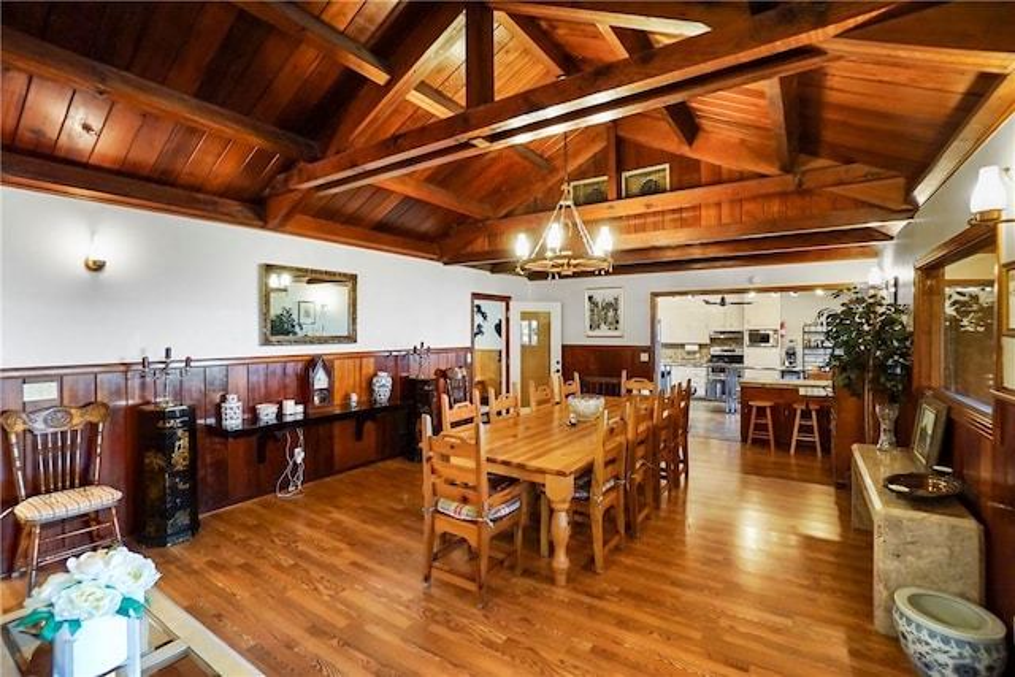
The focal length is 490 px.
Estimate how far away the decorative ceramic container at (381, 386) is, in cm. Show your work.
Opposite edges: (381, 370), (381, 406)
Actual size ≈ 39.0 cm
Size in pixels = 406 - 370 = 36 px
Distance from the camera = focal length · actual size / size in pixels = 490 · 39.0 / 36 = 530.8 cm
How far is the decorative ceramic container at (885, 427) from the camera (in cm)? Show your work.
Opposite edges: (886, 403), (886, 451)
Actual size ≈ 33.4 cm
Size in pixels = 451 - 403 = 48 px
Distance from the camera = focal length · actual size / size in pixels = 490 · 33.4 / 48 = 341.0 cm
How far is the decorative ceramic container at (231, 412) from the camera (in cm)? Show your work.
Opposite edges: (229, 393), (232, 430)
Actual size ≈ 30.6 cm
Size in pixels = √((232 - 229)² + (430 - 393)²) = 37 px
Distance from the camera = focal length · actual size / size in pixels = 490 · 30.6 / 37 = 405.2 cm
